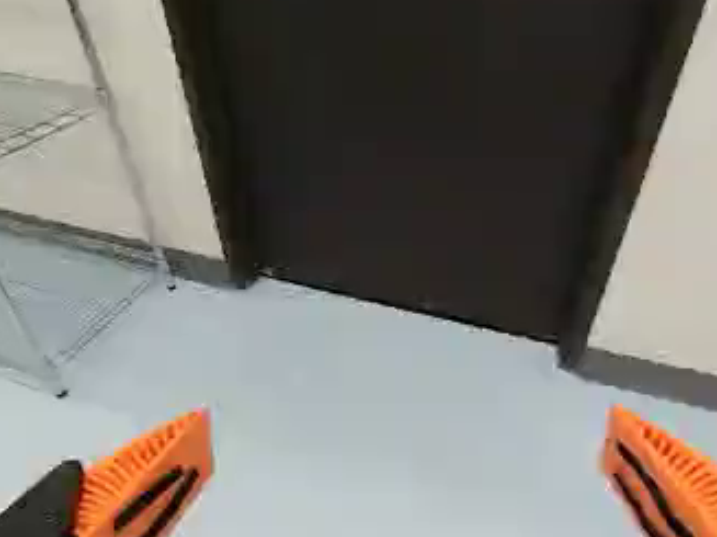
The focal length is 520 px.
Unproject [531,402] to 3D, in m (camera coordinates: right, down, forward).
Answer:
(0.396, 0.308, 1.153)

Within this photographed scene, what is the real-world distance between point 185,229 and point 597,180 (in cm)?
107.0

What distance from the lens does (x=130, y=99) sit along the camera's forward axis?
4.272 ft

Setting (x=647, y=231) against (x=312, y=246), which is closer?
(x=647, y=231)

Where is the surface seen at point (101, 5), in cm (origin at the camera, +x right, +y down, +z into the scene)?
(-54.7, -56.1, 119.4)

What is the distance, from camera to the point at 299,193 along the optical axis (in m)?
1.350

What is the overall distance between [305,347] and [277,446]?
0.944 feet

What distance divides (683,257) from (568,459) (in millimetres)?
470

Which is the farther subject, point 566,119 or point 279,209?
point 279,209

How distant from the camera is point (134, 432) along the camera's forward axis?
3.729ft

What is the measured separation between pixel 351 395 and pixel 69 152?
39.56 inches

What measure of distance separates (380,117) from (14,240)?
4.297 feet

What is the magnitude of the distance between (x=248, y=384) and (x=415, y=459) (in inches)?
17.03

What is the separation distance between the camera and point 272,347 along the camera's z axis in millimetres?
1323

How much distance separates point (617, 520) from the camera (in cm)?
93.4

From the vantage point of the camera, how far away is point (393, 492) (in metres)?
0.996

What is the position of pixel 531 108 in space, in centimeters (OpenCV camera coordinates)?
(33.6, -30.8, 100.9)

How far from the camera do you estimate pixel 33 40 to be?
1.315m

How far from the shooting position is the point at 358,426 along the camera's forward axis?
3.682ft

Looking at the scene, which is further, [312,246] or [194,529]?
[312,246]

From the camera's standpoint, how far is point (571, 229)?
3.634 feet
